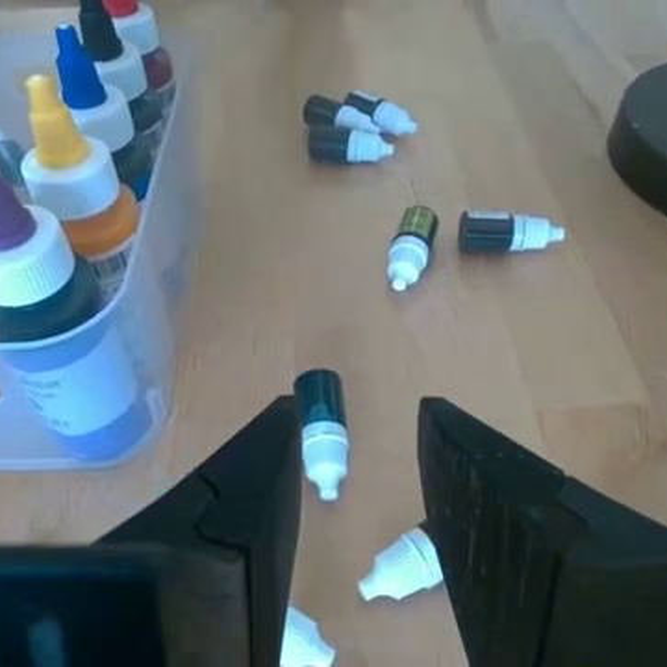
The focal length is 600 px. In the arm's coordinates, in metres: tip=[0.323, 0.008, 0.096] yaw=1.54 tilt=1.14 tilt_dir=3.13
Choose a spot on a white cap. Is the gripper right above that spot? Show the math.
White cap: pixel (406, 573)
Going straight down, the gripper lands at: (356, 633)
Offset right in the image ≈ 0.016 m
Offset up in the image ≈ 0.012 m
Image right, in the arm's axes = (cos(yaw), sin(yaw)) = (cos(1.54), sin(1.54)) = (0.031, 1.000)
Image up, in the arm's axes = (-sin(yaw), cos(yaw)) = (-1.000, 0.031)
Move = offset right × image right + offset up × image up = 0.016 × (0.031, 1.000) + 0.012 × (-1.000, 0.031) = (-0.012, 0.016) m
Goal = tip + move = (0.323, 0.008) + (-0.012, 0.016) = (0.311, 0.024) m
Length of the move = √((-0.012)² + 0.016²) = 0.02000 m
Lined up (within 0.02 m)? 0.02000 ≥ 0.02, so no
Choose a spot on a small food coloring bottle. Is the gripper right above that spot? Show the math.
Small food coloring bottle: pixel (410, 249)
Going straight down, the gripper lands at: (356, 633)
Offset right in the image ≈ 0.032 m
Offset up in the image ≈ 0.157 m
Image right, in the arm's axes = (cos(yaw), sin(yaw)) = (cos(1.54), sin(1.54)) = (0.031, 1.000)
Image up, in the arm's axes = (-sin(yaw), cos(yaw)) = (-1.000, 0.031)
Move = offset right × image right + offset up × image up = 0.032 × (0.031, 1.000) + 0.157 × (-1.000, 0.031) = (-0.156, 0.037) m
Goal = tip + move = (0.323, 0.008) + (-0.156, 0.037) = (0.167, 0.045) m
Length of the move = √((-0.156)² + 0.037²) = 0.160 m
Lined up (within 0.02 m)? 0.160 ≥ 0.02, so no
